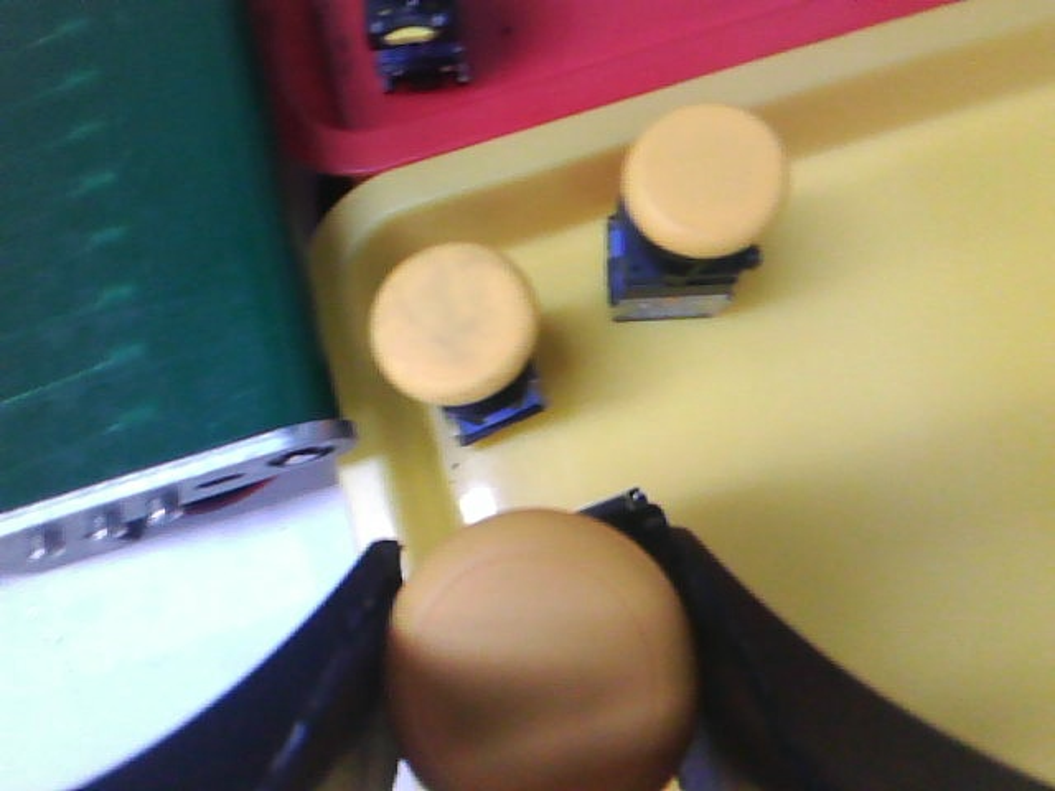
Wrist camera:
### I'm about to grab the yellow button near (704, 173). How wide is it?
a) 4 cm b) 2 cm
a

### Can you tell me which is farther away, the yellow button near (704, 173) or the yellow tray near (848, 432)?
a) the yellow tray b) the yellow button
a

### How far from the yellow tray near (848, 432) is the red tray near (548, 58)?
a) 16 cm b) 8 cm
a

